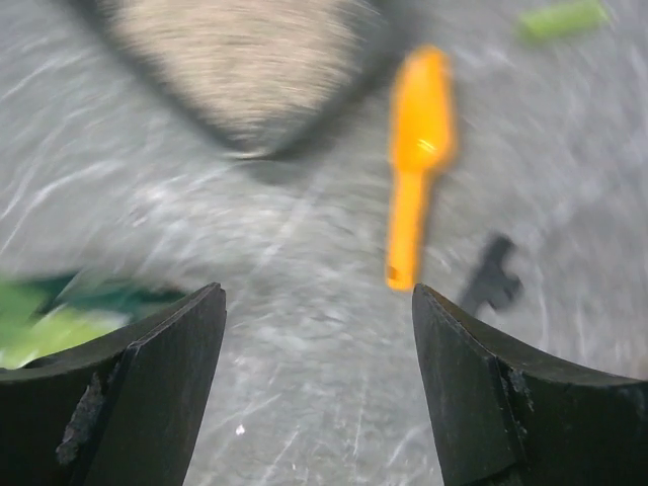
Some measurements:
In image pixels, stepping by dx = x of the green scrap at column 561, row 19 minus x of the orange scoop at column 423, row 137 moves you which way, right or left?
right
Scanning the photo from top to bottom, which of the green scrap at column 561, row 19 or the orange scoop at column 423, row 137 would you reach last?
the orange scoop
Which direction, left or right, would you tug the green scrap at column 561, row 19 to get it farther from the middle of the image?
right
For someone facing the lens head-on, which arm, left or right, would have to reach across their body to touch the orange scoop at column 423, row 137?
right
